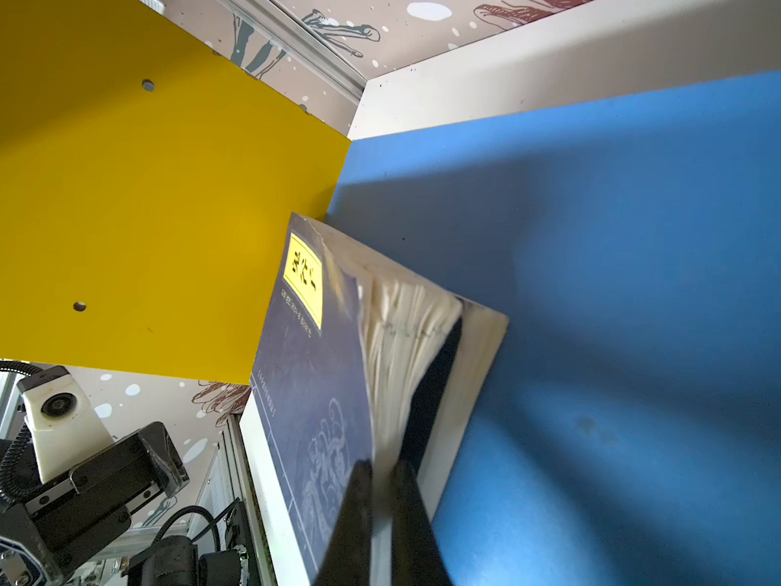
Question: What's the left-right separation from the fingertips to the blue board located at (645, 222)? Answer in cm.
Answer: 7.5 cm to the right, roughly.

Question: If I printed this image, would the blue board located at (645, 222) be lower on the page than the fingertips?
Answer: No.

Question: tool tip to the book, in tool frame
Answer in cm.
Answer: Move the gripper 0.0 cm to the right, 3.2 cm up and 1.2 cm forward.

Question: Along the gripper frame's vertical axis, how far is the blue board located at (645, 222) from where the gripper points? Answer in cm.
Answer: 6.2 cm up in the tool frame.

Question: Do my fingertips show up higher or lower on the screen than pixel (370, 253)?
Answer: In the 2D image, the fingertips appear lower than pixel (370, 253).

